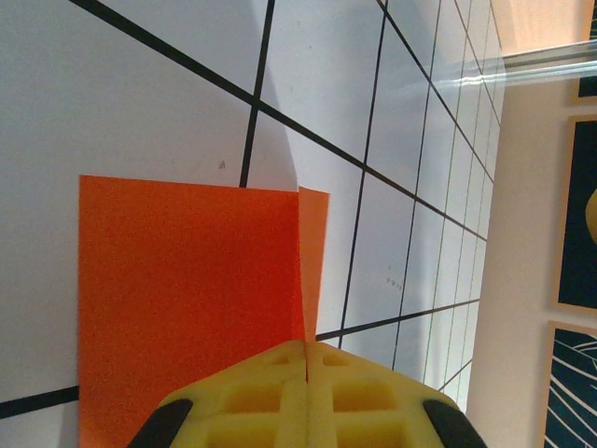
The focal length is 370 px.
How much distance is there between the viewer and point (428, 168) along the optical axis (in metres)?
0.33

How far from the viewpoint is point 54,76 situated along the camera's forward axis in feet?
0.29

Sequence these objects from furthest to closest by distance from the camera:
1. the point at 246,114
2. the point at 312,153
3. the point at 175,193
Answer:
the point at 312,153
the point at 246,114
the point at 175,193

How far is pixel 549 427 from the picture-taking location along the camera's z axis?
58.8 centimetres

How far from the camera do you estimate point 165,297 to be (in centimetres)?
11.7

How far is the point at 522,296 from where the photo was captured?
24.68 inches

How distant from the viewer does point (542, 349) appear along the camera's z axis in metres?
0.60

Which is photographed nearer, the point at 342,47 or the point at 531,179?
the point at 342,47

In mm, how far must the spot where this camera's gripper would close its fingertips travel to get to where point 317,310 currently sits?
102

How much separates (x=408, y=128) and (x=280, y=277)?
0.18 m

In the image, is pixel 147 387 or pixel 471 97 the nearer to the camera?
pixel 147 387

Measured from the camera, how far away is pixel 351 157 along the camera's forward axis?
0.688 ft

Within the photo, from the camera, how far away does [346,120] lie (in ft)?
0.66

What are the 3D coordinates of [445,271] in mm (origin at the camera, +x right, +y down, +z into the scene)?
(165, 50, 408)

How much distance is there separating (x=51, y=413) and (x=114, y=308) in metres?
0.03

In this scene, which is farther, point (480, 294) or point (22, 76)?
point (480, 294)

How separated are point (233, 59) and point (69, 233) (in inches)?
3.20

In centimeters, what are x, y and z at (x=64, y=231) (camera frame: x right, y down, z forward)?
(-5.8, 0.1, 9.2)

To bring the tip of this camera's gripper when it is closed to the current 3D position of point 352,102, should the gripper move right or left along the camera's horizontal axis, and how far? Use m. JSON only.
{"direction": "right", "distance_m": 0.029}

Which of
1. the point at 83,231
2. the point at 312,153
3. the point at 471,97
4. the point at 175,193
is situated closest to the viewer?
the point at 83,231

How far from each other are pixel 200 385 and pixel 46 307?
0.162 ft

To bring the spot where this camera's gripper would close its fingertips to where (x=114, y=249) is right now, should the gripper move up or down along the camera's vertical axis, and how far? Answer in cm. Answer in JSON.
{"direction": "up", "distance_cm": 2.8}

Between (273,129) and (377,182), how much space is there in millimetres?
108

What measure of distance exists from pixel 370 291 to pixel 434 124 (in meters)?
0.17

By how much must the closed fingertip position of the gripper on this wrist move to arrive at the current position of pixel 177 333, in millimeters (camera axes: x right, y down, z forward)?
(-41, 1, 28)

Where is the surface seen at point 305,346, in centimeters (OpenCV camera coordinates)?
(0.2, 2.8, 8.6)

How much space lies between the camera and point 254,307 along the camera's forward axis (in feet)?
0.49
